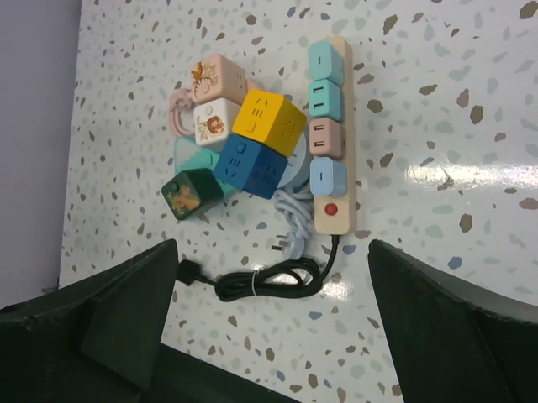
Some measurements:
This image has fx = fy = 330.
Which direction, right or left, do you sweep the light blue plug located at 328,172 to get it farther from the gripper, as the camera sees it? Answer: right
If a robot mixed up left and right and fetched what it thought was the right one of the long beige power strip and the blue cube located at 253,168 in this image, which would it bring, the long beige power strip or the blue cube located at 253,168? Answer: the blue cube
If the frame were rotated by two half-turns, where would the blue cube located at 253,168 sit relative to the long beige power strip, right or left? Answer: left
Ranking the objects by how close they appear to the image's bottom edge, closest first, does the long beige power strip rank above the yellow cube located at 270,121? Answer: yes
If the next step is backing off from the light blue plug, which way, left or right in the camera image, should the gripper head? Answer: left
